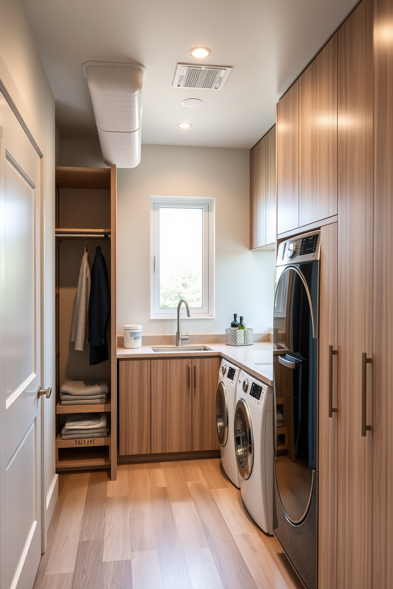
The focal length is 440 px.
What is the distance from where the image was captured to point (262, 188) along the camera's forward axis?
368 cm

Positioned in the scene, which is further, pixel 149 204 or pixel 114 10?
pixel 149 204

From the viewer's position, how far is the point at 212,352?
137 inches

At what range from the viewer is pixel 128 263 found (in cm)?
384

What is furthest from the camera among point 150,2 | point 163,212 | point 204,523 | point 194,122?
point 163,212

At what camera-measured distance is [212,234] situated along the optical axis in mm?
4051

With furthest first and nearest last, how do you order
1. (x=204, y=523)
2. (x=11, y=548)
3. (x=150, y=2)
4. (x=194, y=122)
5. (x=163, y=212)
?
(x=163, y=212)
(x=194, y=122)
(x=204, y=523)
(x=150, y=2)
(x=11, y=548)

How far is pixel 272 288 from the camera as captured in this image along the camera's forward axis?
411 centimetres

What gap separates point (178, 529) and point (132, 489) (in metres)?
0.63

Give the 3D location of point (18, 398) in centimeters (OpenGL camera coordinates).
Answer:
(-68, -40, -167)

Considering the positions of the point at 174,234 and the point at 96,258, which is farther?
the point at 174,234

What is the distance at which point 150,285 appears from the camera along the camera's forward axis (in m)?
3.88

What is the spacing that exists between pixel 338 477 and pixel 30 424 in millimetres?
1306

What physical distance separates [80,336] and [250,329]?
4.91 feet

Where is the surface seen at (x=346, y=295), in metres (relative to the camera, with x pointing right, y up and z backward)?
(0.57, -0.01, -1.66)

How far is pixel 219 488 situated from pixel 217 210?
2321 mm

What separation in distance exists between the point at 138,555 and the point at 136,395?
1272mm

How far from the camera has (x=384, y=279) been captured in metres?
1.42

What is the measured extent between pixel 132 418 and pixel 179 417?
369mm

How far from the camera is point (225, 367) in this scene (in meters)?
3.26

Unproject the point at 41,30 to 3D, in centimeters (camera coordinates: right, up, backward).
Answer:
(-75, 128, -212)

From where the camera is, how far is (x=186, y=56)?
2367 millimetres

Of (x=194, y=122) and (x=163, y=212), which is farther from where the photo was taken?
(x=163, y=212)
